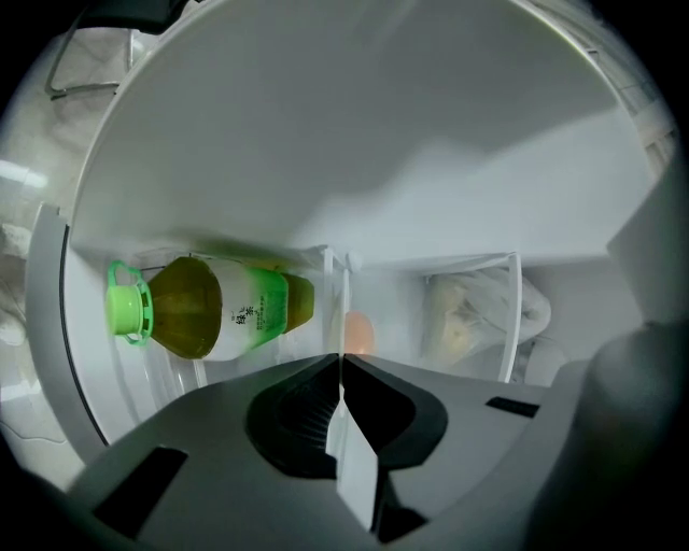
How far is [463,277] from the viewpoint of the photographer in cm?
27.2

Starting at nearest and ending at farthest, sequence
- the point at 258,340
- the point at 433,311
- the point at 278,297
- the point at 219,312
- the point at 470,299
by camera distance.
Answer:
1. the point at 219,312
2. the point at 258,340
3. the point at 278,297
4. the point at 470,299
5. the point at 433,311

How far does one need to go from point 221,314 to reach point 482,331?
42.2 cm

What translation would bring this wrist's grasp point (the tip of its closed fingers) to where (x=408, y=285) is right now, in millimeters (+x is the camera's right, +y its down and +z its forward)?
(169, -29, 295)

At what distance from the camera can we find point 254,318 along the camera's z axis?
127mm

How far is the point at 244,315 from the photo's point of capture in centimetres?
11.7

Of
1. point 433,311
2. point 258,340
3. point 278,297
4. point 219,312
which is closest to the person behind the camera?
point 219,312

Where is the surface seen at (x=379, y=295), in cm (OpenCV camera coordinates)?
(10.1, 5.0, 41.3)

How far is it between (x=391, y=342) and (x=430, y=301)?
14.8cm

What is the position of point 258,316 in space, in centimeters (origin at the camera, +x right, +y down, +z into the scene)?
(-7.2, 3.6, 13.3)

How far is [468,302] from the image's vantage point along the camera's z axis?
27.1 centimetres

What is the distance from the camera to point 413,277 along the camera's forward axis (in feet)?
1.320

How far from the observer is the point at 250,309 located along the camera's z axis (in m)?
0.124

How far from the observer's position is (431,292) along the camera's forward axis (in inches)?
14.33

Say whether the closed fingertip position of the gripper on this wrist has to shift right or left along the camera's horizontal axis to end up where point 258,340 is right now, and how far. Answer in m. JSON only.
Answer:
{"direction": "left", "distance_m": 0.083}

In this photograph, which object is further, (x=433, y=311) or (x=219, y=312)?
(x=433, y=311)

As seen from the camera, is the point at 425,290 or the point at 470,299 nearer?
the point at 470,299

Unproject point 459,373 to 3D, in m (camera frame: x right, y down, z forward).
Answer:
(0.330, 0.273, 0.354)

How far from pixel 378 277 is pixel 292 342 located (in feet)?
0.931

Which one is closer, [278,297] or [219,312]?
[219,312]

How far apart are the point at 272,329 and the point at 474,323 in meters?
0.361

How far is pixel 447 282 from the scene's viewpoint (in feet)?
1.002

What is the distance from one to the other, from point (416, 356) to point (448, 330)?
149 mm

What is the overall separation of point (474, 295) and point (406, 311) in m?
0.177

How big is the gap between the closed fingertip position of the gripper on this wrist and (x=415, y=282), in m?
0.348

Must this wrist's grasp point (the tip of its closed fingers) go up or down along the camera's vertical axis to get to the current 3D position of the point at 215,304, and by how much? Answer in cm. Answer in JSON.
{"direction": "up", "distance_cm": 3.4}

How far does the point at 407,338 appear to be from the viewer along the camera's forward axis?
0.402 m
